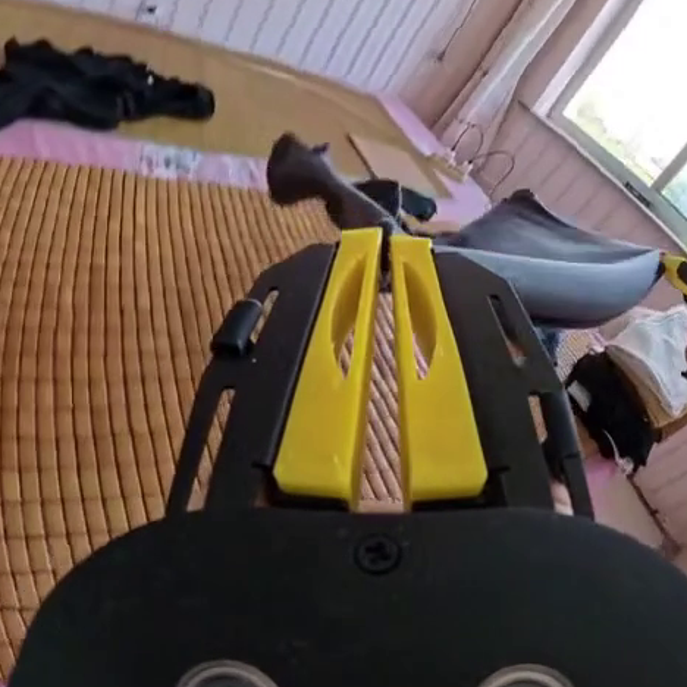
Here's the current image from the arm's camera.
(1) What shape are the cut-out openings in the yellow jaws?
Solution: They are curved, like halves of an oval.
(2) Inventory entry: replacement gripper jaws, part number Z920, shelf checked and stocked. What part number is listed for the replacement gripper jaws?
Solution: The listed part number is Z920.
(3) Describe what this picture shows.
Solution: A black gripper with yellow jaws reaches over a brown woven mat toward grey cloth, with dark clothing lying around and a bright window on the right.
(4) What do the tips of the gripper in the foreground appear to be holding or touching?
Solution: They appear to be pinching a piece of grey fabric.
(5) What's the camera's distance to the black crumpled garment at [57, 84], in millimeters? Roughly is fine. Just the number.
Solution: 750
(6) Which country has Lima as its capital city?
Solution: Peru
